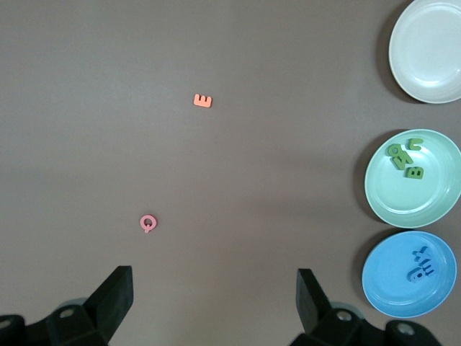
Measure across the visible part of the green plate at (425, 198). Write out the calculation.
Actual size ≈ 20.0 cm
Edge pixels: (412, 130), (412, 228)
Size in the image = 228 - 130 = 98 px
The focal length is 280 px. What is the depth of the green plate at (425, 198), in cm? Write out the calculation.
Depth = focal length * actual size / size in the image = 280 * 20.0 / 98 = 57.1 cm
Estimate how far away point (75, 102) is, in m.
0.536
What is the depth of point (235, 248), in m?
0.592
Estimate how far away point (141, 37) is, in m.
0.517
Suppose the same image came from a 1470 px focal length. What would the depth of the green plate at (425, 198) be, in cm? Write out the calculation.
Depth = focal length * actual size / size in the image = 1470 * 20.0 / 98 = 300.0 cm
